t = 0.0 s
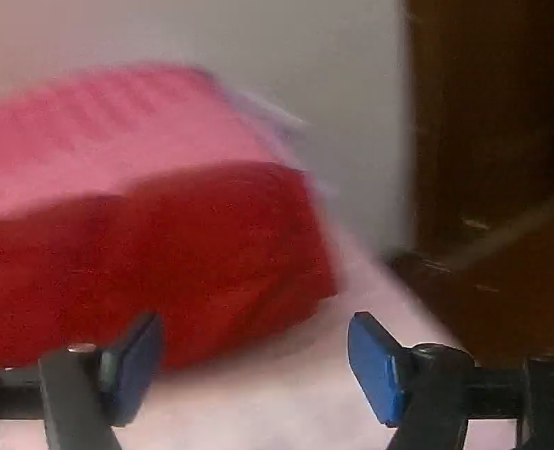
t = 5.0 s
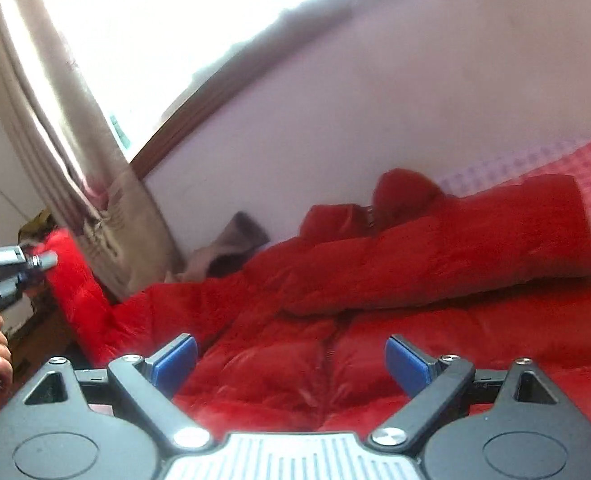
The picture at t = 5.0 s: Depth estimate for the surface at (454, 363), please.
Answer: That's 8.2 cm.
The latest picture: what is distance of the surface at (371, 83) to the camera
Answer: The depth is 49.9 cm.
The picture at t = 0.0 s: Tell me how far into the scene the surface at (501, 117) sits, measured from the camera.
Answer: 86.2 cm.
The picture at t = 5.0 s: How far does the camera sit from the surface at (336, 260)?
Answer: 38.7 cm or so.
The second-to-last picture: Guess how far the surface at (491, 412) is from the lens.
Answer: Depth: 8.3 cm.
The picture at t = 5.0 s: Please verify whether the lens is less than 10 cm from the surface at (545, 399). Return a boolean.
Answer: true
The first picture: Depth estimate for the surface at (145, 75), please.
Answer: Maybe 49.6 cm.
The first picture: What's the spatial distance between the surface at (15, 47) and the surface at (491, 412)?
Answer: roughly 53.2 cm
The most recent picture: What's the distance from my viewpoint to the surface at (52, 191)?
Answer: Maybe 81.4 cm.
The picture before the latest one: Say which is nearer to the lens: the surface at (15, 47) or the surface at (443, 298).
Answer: Going with the surface at (15, 47).
